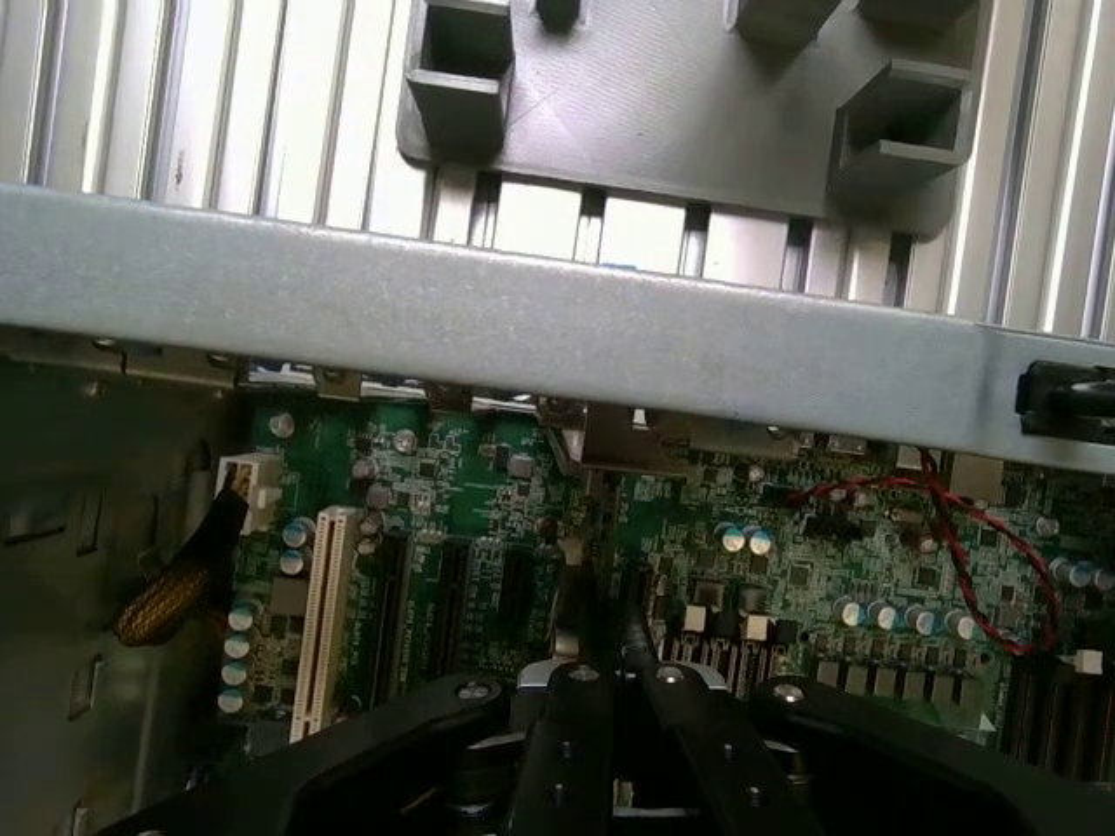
Q: Tell me if the grey holder block at (903, 129) would slide into a 0.027 metres opening without touching the sides. Answer yes or no.
A: No
Q: What's the range from the camera to the motherboard at (405, 561)?
A: 0.230 metres
